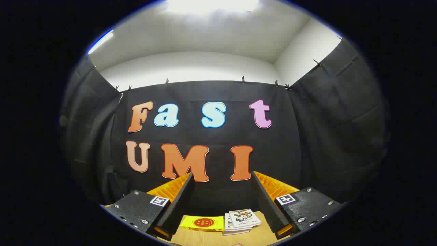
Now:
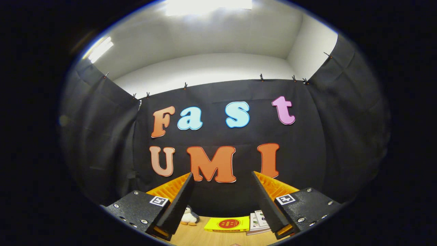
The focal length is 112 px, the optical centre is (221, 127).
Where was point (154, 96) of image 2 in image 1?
[135, 89]
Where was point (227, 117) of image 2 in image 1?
[203, 116]
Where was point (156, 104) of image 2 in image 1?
[136, 98]
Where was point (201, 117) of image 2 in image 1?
[178, 114]
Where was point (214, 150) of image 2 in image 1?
[188, 148]
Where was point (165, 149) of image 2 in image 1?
[140, 145]
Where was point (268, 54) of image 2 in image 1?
[256, 57]
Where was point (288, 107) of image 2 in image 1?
[265, 111]
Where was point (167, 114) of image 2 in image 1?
[145, 109]
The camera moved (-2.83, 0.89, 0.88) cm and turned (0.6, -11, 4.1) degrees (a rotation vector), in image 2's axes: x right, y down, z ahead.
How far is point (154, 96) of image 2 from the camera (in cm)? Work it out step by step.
In image 1: (135, 89)
Lens distortion: too large to triangulate
Depth ≈ 120.5 cm
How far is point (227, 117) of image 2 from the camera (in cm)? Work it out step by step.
In image 1: (203, 116)
Lens distortion: small
With the camera's turn undone = (203, 116) rotated by (-0.6, 11, -4.1) degrees = (224, 118)
Disparity in x = 224 − 227 = -3 px, too small to triangulate
Depth ≈ 89.7 cm
